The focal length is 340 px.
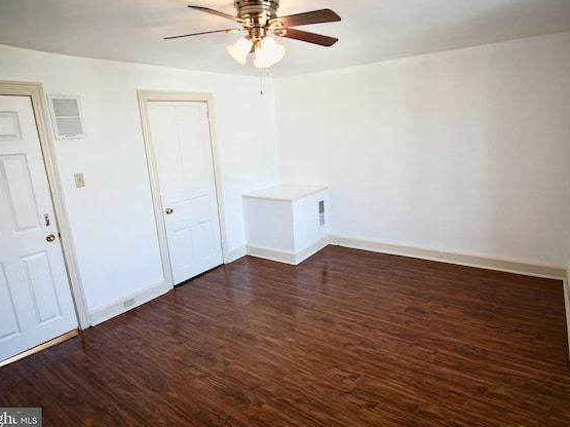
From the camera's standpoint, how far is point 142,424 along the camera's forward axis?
2.15m

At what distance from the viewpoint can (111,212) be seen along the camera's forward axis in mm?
3368

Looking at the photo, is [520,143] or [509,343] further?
[520,143]

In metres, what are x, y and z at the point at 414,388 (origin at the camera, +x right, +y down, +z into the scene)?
(0.86, 1.16, 2.24)

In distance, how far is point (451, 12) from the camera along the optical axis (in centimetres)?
232

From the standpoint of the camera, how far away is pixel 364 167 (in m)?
4.54

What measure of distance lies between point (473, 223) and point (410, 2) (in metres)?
2.69

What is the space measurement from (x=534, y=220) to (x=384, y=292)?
1755mm

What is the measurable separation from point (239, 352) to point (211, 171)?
231 centimetres

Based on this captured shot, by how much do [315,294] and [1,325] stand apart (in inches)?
106

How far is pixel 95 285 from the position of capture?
3312 millimetres

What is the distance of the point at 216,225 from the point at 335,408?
2.80 m

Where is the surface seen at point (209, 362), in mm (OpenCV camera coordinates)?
(-584, 1156, 2673)

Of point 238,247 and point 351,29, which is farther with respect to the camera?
point 238,247

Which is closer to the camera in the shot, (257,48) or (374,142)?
(257,48)

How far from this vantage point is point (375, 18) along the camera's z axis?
2387mm

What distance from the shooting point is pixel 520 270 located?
3.67 metres

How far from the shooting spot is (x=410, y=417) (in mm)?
2021

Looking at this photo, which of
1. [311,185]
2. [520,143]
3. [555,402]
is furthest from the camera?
[311,185]

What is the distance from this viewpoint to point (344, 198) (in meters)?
4.83

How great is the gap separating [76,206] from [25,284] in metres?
0.74

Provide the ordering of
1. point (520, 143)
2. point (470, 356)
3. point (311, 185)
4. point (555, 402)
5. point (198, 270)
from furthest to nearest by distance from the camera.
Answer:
point (311, 185) → point (198, 270) → point (520, 143) → point (470, 356) → point (555, 402)

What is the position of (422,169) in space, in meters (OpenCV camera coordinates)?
(1.68, -0.53, 4.09)
